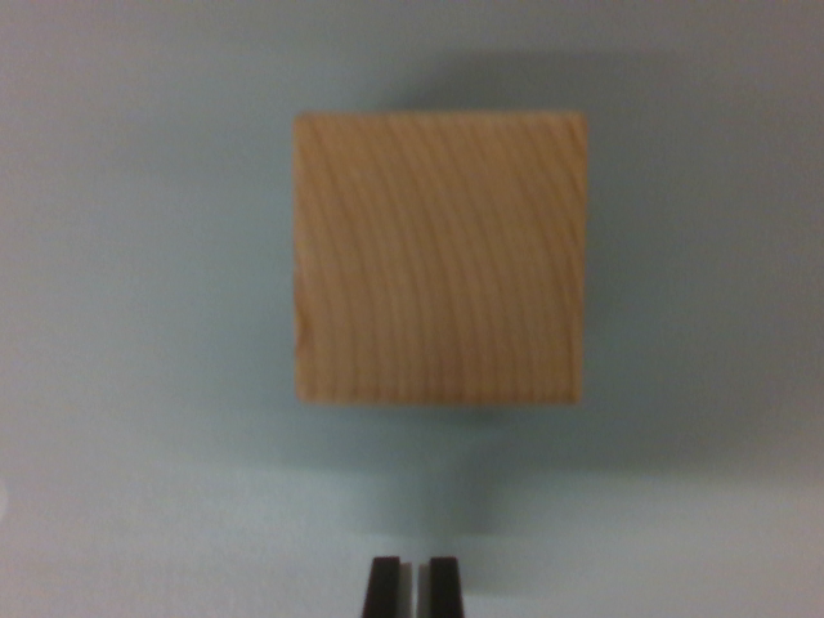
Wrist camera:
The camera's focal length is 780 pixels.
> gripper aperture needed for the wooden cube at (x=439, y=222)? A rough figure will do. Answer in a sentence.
The estimated width of the wooden cube at (x=439, y=222) is 4 cm.
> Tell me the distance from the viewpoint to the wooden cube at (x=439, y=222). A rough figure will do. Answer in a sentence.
The wooden cube at (x=439, y=222) is at a depth of 12 cm.
